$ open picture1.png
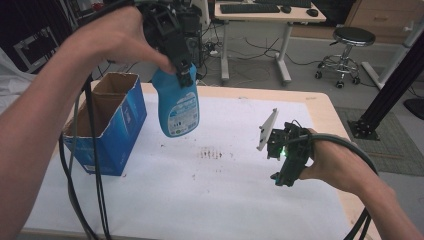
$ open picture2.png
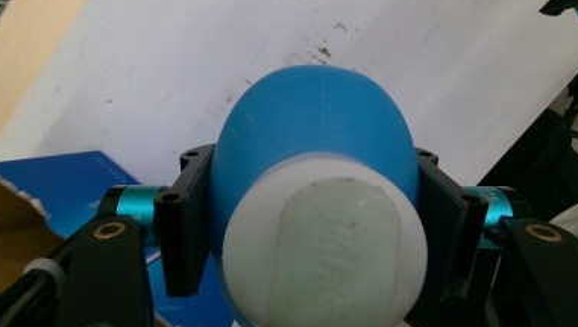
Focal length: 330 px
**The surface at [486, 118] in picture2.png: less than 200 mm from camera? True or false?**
false

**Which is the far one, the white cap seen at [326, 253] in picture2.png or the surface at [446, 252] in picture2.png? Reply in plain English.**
The surface at [446, 252] in picture2.png, by depth.

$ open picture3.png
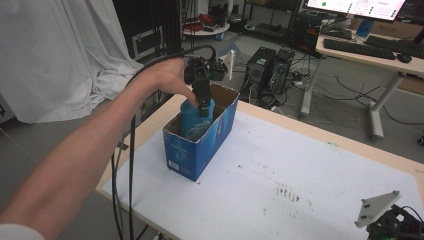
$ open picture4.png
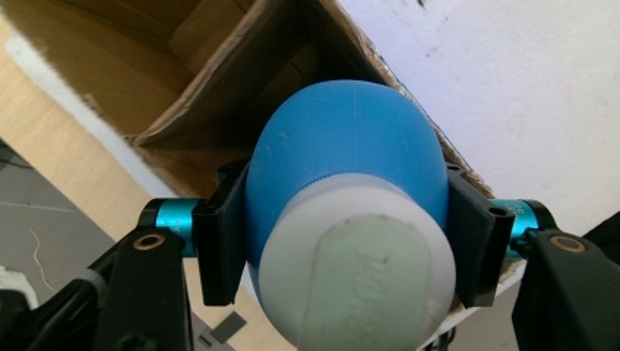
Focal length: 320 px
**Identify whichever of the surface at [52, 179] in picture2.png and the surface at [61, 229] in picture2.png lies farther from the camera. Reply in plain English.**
My answer is the surface at [52, 179] in picture2.png.

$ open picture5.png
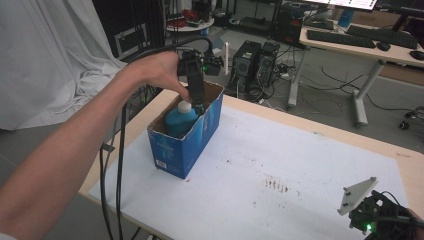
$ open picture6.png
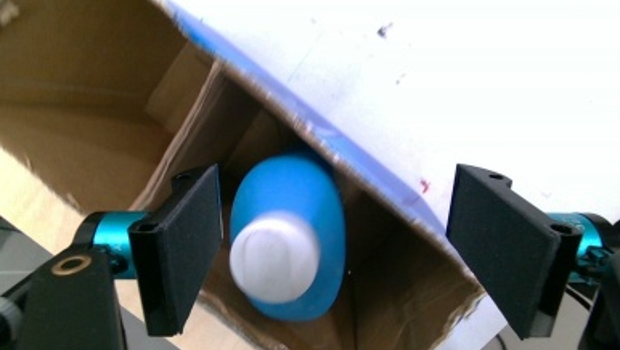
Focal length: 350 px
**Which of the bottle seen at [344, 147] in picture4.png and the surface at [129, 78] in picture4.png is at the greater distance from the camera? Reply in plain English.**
The surface at [129, 78] in picture4.png, by depth.

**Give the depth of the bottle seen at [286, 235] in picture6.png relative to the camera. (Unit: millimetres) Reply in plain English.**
Roughly 124 mm.

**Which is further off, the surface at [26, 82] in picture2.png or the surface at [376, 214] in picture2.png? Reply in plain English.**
The surface at [26, 82] in picture2.png is farther.

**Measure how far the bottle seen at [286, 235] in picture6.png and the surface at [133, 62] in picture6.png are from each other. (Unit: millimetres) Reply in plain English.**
Around 216 mm, point to point.

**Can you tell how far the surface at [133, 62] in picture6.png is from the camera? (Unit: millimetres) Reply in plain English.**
I'd estimate 263 mm.

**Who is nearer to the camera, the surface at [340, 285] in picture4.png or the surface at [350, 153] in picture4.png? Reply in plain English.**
The surface at [340, 285] in picture4.png sits closer.

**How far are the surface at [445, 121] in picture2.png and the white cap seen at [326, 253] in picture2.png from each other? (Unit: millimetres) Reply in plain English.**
It comes to 375 mm.

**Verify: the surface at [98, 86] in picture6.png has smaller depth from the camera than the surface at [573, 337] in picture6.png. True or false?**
true

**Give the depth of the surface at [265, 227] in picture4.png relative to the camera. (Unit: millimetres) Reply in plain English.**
It's roughly 86 mm from the lens.

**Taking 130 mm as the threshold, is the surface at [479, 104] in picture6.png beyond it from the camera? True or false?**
true

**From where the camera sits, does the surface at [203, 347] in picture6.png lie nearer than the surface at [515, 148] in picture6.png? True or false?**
false

